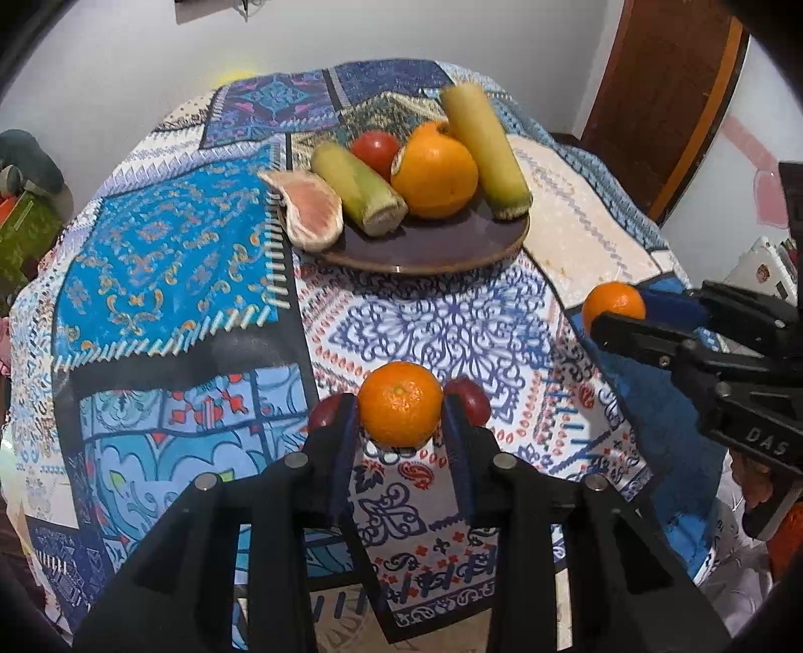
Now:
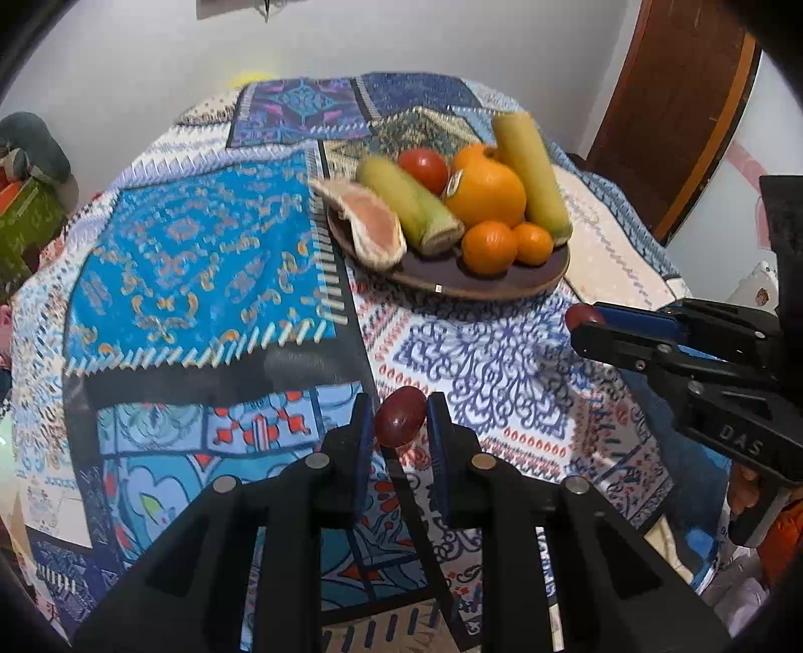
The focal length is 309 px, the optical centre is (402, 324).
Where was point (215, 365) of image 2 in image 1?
[175, 353]
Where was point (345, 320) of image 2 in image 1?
[287, 305]
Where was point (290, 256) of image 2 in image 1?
[241, 248]
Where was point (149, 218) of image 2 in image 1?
[125, 223]
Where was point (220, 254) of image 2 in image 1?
[183, 251]
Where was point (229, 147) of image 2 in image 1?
[201, 148]
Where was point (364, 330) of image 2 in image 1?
[304, 313]
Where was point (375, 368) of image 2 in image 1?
[312, 350]
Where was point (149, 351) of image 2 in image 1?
[121, 344]
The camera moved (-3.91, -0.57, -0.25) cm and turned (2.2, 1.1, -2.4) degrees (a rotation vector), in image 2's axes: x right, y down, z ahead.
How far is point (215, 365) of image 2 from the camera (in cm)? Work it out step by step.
Same point in image 1: (175, 353)
Lens distortion: too large to triangulate
Estimated depth ≈ 15.5 cm
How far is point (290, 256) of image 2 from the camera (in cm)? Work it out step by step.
Same point in image 1: (241, 248)
Lens distortion: too large to triangulate
Estimated depth ≈ 19.4 cm
